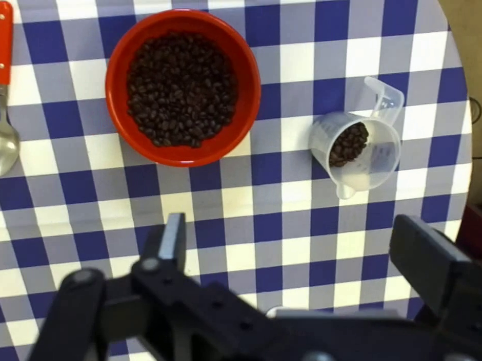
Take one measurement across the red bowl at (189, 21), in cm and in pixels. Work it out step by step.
Actual size: about 16.2 cm
Edge pixels: (105, 88), (260, 88)
Size in pixels = 260 - 105 = 155 px
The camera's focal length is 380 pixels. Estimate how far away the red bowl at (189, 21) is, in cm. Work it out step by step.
Depth = focal length * actual size / size in pixels = 380 * 16.2 / 155 = 39.7 cm
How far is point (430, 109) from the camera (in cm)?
48.4
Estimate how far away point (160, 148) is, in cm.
43.6
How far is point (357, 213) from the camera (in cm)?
52.9
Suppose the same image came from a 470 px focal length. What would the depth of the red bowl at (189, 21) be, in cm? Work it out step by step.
Depth = focal length * actual size / size in pixels = 470 * 16.2 / 155 = 49.1 cm
